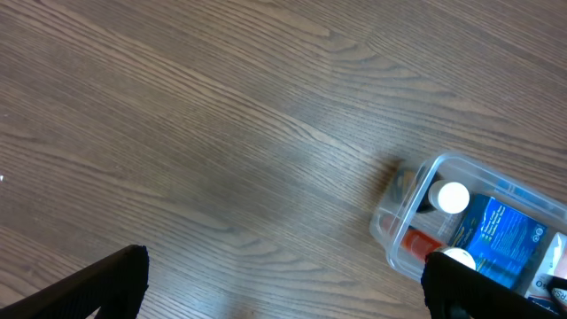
Relative to the gripper, the blue box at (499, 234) is on the right.
The white cap at (449, 196) lies roughly 23 centimetres from the fingertips.
The z-distance from the camera to the blue box is 35 centimetres.
